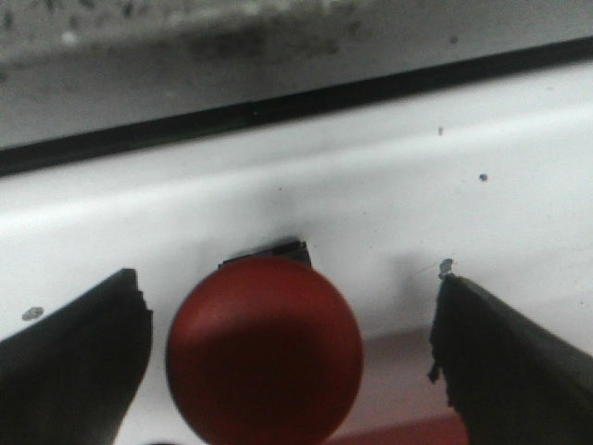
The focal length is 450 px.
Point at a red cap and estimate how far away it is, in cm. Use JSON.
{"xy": [264, 350], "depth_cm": 8.7}
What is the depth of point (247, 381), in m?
0.087
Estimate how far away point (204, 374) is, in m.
0.087
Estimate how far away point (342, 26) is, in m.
0.090
